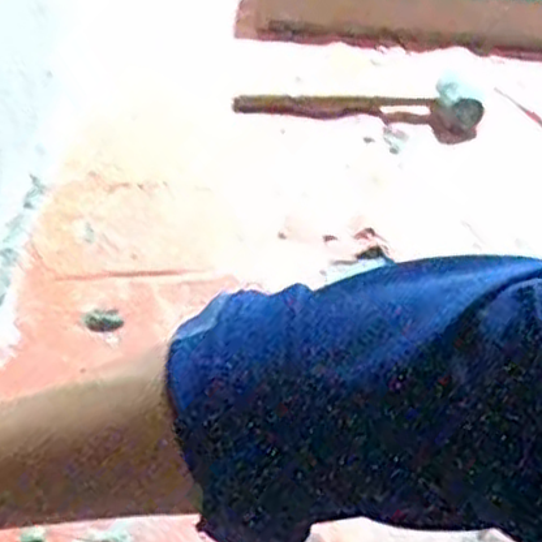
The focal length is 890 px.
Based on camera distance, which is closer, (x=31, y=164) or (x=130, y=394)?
(x=130, y=394)

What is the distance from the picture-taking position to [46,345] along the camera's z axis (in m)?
0.88

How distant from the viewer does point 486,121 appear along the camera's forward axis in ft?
3.96

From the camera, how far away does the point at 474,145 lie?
1.21 m

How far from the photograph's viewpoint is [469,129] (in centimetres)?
120.6

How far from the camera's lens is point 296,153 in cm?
116.1

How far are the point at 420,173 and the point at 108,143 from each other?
0.41 m

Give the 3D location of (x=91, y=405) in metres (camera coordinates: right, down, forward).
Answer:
(-0.059, 0.044, 0.295)

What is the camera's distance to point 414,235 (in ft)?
3.84

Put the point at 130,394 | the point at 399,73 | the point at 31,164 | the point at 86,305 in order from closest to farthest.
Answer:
1. the point at 130,394
2. the point at 86,305
3. the point at 31,164
4. the point at 399,73

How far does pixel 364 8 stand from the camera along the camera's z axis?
1.38 m

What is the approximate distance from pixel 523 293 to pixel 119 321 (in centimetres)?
63.9

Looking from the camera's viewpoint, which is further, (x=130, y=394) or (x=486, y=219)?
(x=486, y=219)

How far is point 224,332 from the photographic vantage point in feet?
1.01

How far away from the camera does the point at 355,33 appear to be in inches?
53.93

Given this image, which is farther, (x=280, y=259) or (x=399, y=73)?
(x=399, y=73)

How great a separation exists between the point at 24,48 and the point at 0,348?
42.5cm

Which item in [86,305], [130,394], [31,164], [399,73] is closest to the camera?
[130,394]

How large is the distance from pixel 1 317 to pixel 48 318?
1.80 inches

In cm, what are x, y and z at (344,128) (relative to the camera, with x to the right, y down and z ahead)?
(9.8, -19.1, 118.0)

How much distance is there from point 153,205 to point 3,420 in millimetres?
779

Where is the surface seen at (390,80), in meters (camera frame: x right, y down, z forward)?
(0.174, -0.278, 1.282)

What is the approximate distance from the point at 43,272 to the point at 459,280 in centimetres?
70.1
